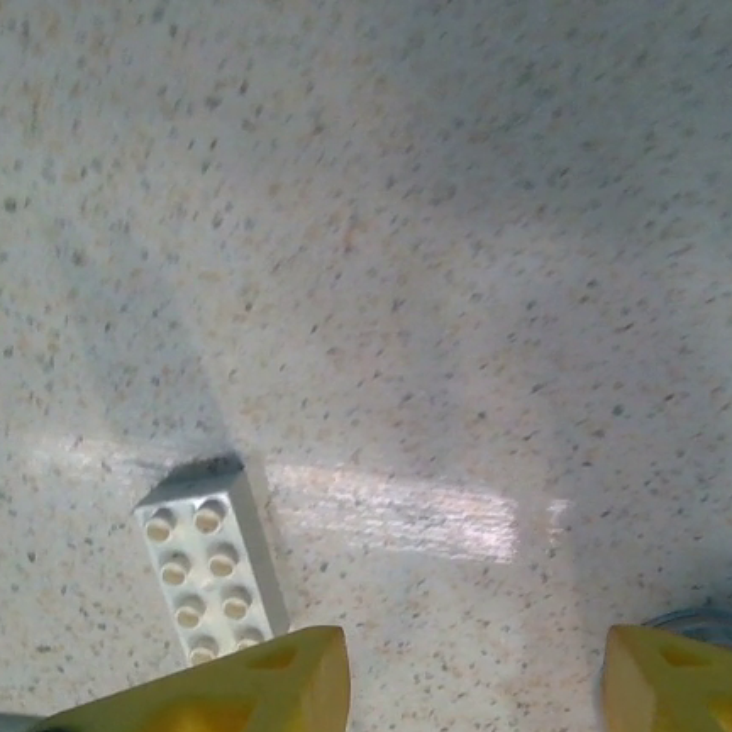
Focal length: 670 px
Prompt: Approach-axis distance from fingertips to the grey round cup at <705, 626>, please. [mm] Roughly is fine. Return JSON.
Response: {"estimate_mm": 114}

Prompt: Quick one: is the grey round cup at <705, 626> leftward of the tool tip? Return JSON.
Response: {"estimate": false}

